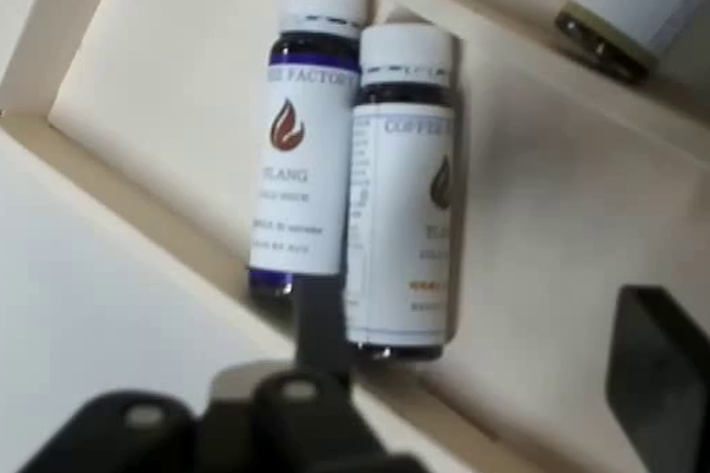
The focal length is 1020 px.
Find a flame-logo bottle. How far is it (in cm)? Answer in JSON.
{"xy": [315, 72], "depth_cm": 25.2}
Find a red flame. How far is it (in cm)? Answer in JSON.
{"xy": [284, 128], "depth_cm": 25.8}
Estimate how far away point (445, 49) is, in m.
0.242
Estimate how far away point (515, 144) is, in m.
0.241
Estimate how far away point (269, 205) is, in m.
0.259
